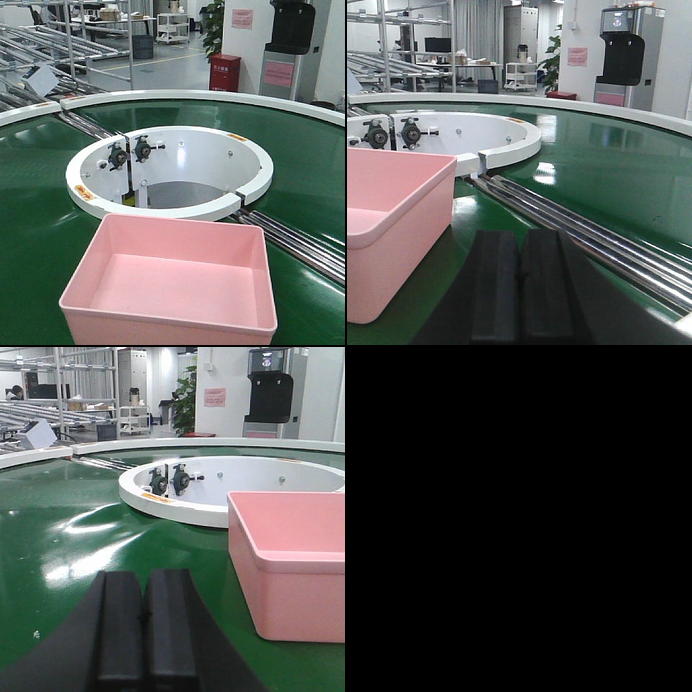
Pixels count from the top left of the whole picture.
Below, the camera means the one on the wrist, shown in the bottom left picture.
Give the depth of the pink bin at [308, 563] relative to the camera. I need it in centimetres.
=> About 35.4cm.
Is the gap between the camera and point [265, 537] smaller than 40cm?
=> No.
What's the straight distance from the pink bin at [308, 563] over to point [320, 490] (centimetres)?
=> About 70.0cm.
